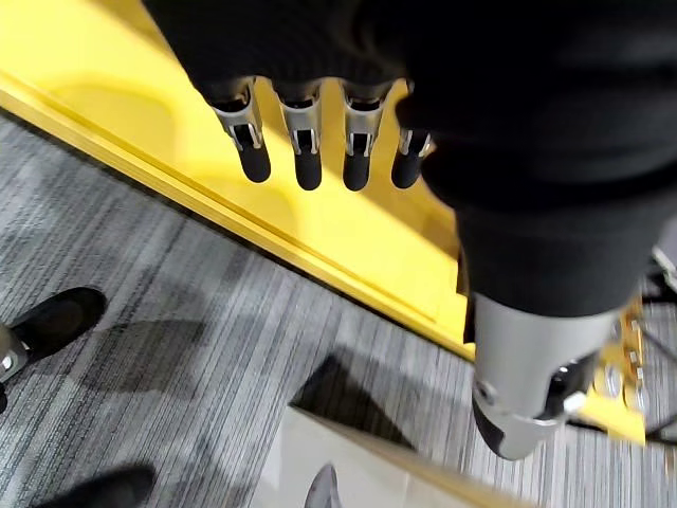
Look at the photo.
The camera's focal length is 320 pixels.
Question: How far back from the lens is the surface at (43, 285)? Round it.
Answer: Along the camera's viewing axis, the surface at (43, 285) is 45 cm out.

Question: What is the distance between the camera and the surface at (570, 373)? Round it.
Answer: In this image, the depth of the surface at (570, 373) is roughly 7 cm.

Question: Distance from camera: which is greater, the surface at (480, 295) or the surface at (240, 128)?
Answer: Ranking the surface at (480, 295) and the surface at (240, 128) by depth, the farther comes out as the surface at (240, 128).

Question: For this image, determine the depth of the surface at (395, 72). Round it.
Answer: The surface at (395, 72) has a depth from the camera of 6 cm.

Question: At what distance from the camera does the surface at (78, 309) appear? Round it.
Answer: The surface at (78, 309) has a depth from the camera of 46 cm.

